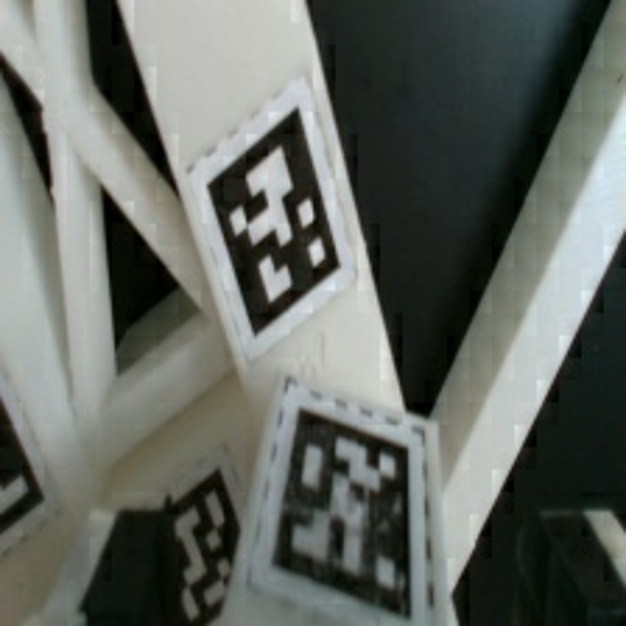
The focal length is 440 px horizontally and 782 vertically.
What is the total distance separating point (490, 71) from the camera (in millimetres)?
180

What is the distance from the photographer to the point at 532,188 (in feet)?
0.613

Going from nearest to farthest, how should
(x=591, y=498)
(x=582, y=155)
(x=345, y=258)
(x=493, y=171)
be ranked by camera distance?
(x=345, y=258)
(x=582, y=155)
(x=493, y=171)
(x=591, y=498)

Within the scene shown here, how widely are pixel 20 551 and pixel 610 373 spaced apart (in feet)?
0.770

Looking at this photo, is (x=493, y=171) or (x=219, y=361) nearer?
(x=219, y=361)

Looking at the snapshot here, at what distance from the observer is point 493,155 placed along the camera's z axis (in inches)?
7.34

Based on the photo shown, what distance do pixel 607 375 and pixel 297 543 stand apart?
0.668 feet

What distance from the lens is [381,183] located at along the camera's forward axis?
185mm

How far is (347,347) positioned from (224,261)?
0.090ft

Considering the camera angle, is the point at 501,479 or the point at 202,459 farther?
the point at 501,479

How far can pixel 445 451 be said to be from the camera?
0.609 ft

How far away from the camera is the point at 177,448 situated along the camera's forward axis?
99mm

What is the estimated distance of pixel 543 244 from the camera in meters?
0.171

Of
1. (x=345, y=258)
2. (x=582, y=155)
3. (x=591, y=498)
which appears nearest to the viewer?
(x=345, y=258)

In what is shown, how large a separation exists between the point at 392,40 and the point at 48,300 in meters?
0.131

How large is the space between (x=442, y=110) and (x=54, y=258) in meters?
0.142

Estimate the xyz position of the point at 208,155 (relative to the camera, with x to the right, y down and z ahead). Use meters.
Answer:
(-0.021, -0.017, 0.085)

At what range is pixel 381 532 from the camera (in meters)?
0.067

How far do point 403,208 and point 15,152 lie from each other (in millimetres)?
137

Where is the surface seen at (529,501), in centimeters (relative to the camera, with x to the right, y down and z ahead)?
(10.7, 5.5, 22.3)

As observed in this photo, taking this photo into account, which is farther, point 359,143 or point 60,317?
point 359,143

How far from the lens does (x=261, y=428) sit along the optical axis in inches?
3.78

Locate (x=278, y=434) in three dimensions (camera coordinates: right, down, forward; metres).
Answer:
(-0.007, 0.012, 0.075)
